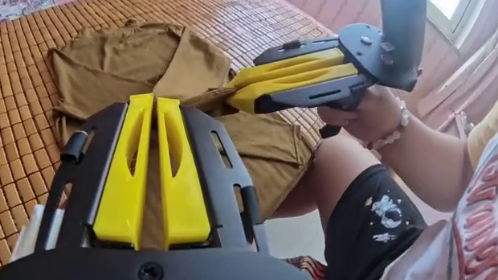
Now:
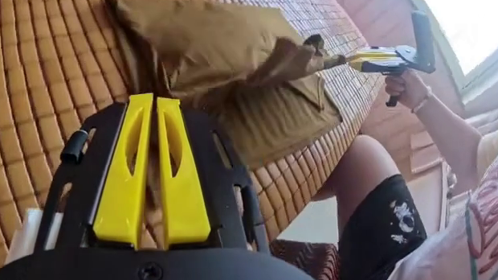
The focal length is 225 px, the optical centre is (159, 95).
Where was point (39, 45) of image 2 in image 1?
[3, 135]
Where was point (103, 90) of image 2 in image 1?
[47, 159]
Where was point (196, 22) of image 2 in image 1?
[124, 85]
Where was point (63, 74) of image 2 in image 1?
[19, 152]
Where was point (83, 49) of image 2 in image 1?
[32, 131]
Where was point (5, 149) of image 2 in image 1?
out of view
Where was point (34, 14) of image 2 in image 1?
out of view
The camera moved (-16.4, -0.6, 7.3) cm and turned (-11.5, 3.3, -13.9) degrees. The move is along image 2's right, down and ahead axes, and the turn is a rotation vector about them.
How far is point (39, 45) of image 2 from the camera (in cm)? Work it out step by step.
Same point in image 1: (3, 135)
Lens distortion: too large to triangulate
Estimated depth: about 29.6 cm
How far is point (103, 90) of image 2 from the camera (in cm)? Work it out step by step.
Same point in image 1: (47, 159)
Lens distortion: too large to triangulate
Estimated depth: about 29.7 cm
